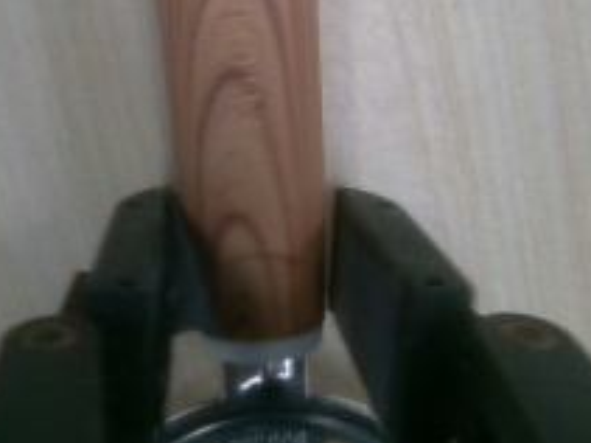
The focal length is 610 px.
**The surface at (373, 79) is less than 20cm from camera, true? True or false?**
true

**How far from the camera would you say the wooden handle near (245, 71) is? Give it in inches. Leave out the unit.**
3.1

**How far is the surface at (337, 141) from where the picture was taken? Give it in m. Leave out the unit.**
0.116

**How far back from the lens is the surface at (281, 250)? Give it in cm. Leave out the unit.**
8.8

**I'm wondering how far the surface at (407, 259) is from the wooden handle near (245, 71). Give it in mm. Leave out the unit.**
32

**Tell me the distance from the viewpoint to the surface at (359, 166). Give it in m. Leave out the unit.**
0.118

